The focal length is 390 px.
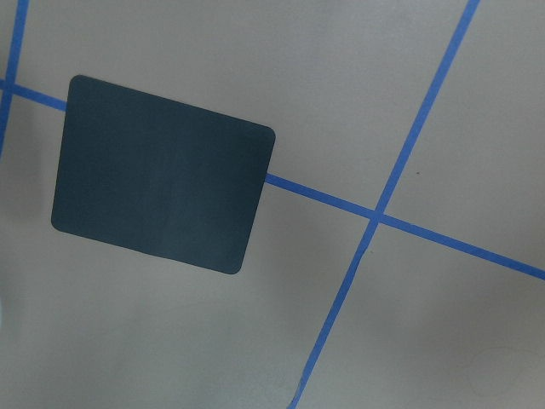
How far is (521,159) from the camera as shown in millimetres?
396

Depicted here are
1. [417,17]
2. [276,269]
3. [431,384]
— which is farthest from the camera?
[431,384]

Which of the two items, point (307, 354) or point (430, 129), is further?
point (307, 354)

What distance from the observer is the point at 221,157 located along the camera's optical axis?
0.40 m

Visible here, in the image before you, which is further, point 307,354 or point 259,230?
point 307,354

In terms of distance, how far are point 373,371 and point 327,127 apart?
287mm

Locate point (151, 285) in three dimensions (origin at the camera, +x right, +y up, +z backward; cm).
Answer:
(-13.4, -9.1, -43.4)

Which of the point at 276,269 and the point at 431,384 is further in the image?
the point at 431,384

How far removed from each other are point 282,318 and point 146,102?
0.890 ft

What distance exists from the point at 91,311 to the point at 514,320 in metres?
0.48

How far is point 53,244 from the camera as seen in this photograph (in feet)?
1.39

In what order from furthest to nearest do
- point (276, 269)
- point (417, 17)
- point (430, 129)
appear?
point (276, 269)
point (430, 129)
point (417, 17)

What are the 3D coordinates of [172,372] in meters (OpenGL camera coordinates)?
(-0.118, -0.199, -0.460)

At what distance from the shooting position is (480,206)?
40.8cm

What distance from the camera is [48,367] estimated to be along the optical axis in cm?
46.1

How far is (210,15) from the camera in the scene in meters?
0.37

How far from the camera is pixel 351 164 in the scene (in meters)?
0.40

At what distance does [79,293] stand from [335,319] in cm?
28.7

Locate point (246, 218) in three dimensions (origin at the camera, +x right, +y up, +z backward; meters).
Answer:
(-0.028, -0.016, -0.414)

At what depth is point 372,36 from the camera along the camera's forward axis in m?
0.37

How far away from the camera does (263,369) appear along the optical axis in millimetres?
458

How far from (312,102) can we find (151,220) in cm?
20.7

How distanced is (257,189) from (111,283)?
0.19 metres
